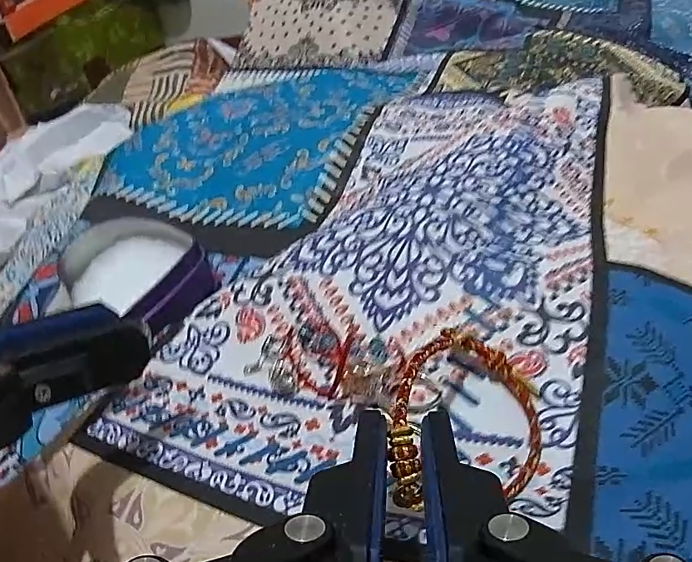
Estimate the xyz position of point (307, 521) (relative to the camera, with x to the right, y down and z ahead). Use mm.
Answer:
(-7, 40, 79)

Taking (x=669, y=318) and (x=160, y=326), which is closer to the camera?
(x=669, y=318)

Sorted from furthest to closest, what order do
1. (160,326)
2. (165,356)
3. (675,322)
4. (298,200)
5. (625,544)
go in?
(298,200), (160,326), (165,356), (675,322), (625,544)

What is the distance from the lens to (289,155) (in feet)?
1.17

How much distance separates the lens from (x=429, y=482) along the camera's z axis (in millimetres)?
92

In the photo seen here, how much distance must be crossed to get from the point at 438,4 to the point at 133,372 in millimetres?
636

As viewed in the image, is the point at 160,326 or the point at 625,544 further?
the point at 160,326

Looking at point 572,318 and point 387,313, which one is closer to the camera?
point 572,318

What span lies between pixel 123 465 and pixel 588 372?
160 mm

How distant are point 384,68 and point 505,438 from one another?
43.6 cm

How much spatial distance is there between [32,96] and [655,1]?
6.015 ft

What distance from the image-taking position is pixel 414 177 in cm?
24.2

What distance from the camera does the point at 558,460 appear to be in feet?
0.44

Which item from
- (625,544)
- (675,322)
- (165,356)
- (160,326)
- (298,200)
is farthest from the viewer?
(298,200)

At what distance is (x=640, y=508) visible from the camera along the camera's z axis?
10.8 centimetres

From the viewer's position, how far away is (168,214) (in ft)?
1.13

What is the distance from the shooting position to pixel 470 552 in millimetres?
73

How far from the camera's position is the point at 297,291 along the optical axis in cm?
21.2

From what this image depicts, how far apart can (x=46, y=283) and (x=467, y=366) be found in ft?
0.94

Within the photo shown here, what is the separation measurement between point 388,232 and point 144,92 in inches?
41.64

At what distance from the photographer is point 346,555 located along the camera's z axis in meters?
0.07

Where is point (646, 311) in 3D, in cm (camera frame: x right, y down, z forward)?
(11.1, 1.0, 16.7)

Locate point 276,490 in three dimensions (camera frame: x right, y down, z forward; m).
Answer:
(-0.021, 0.061, 0.140)
